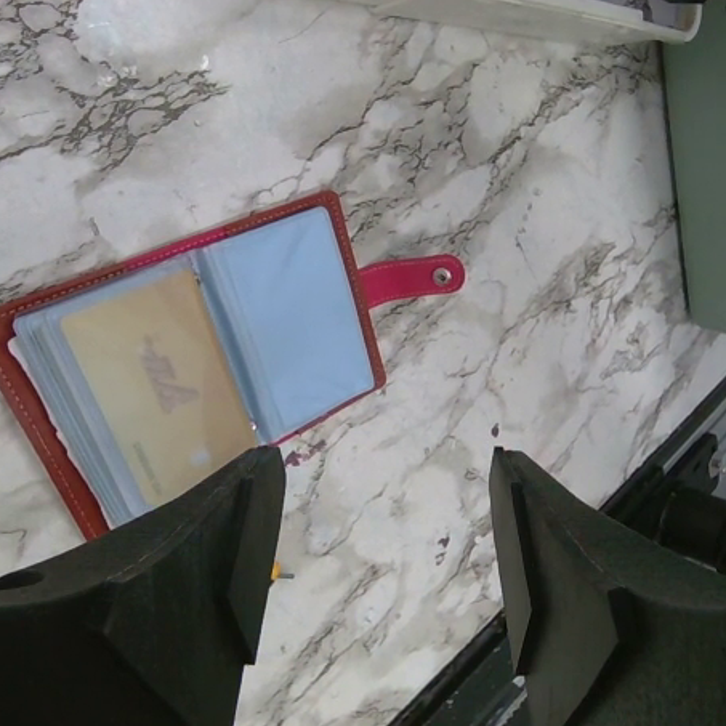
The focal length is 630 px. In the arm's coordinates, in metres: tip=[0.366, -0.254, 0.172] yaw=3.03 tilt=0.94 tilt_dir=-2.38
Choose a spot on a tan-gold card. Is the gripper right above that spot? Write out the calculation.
Tan-gold card: at (143, 343)
Going straight down, the gripper lands at: (167, 378)
Error right in the picture ≈ -0.009 m
Error up in the picture ≈ 0.015 m
Picture right, in the arm's axes = (cos(yaw), sin(yaw)) = (cos(3.03), sin(3.03)) = (-0.994, 0.111)
Picture up, in the arm's axes = (-sin(yaw), cos(yaw)) = (-0.111, -0.994)
Move = error right × picture right + error up × picture up = -0.009 × (-0.994, 0.111) + 0.015 × (-0.111, -0.994) = (0.007, -0.016) m
Goal = tip + move = (0.366, -0.254) + (0.007, -0.016) = (0.373, -0.270) m
Length of the move = √(0.007² + (-0.016)²) = 0.017 m
Lined up (within 0.02 m)? 0.017 < 0.02, so yes
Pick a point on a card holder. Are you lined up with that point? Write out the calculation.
Card holder: at (286, 297)
Going straight down, the gripper lands at: (167, 378)
Error right in the picture ≈ 0.055 m
Error up in the picture ≈ 0.029 m
Picture right, in the arm's axes = (cos(yaw), sin(yaw)) = (cos(3.03), sin(3.03)) = (-0.994, 0.111)
Picture up, in the arm's axes = (-sin(yaw), cos(yaw)) = (-0.111, -0.994)
Move = error right × picture right + error up × picture up = 0.055 × (-0.994, 0.111) + 0.029 × (-0.111, -0.994) = (-0.058, -0.023) m
Goal = tip + move = (0.366, -0.254) + (-0.058, -0.023) = (0.308, -0.277) m
Length of the move = √((-0.058)² + (-0.023)²) = 0.062 m
Lined up (within 0.02 m)? 0.062 ≥ 0.02, so no
